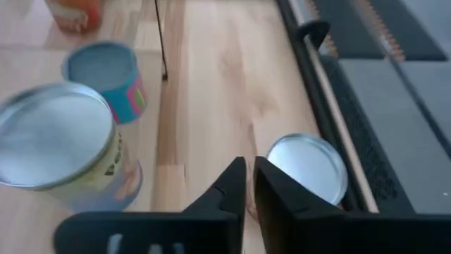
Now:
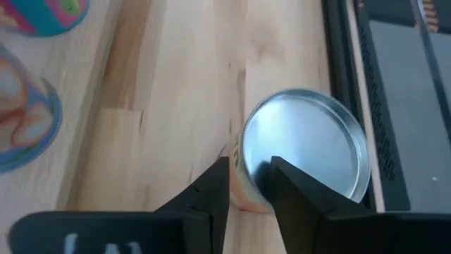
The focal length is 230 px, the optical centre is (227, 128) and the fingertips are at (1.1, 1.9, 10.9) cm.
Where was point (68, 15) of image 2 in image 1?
[138, 107]
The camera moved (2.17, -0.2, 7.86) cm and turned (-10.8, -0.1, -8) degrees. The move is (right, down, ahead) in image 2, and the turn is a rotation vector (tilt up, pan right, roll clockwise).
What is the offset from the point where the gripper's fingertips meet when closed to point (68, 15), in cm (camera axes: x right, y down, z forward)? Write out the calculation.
Same point in image 1: (138, 107)
Lens distortion: small
Corrected for the turn = (138, 107) rotated by (10.8, 0.1, 8) degrees = (142, 49)
Shift in x = 142 - 68 = 74 px
Pixels from centre = 142 - 227 = -85 px
Depth = (focal length * move right - pixels from centre * move ahead) / shift = (230 * 2.17 - (-85) * 7.86) / 74 = (499.1 - (-668.1)) / 74 = 1167.2 / 74 = 15.8 cm
Right of the camera ≈ -11.0 cm
Down from the camera ≈ -7.9 cm
Offset = (right, down, depth) - fingertips = (-11.0, -7.9, 15.8) - (1.1, 1.9, 10.9) = (-12.1, -9.8, 4.9) cm
Would closing now pinch that exact spot? no
